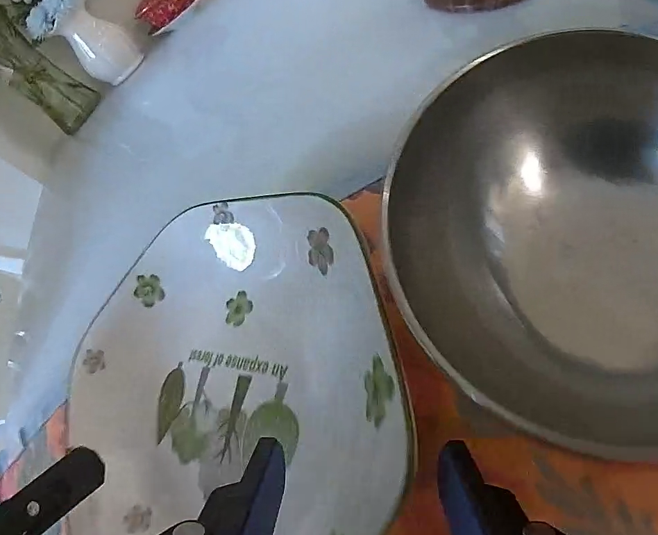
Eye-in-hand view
Of the large steel bowl at 619,245 and the spot at 262,170, which lies nearer to the camera?
The large steel bowl at 619,245.
Of the white table at 238,79 and the spot at 171,440, which lies nearer to the camera?
The spot at 171,440.
Of the spot at 500,0 and the spot at 41,63, which lies nearer to the camera?
The spot at 500,0.
Of the spot at 566,265 and the spot at 184,294, which lies nearer to the camera?
The spot at 566,265.
From the camera, how far is the spot at 461,132, in centimetres?
14.1 centimetres.
What's the spatial distance between the white table at 238,79 and the large steel bowl at 619,245, in centimetres?
32.0 centimetres.
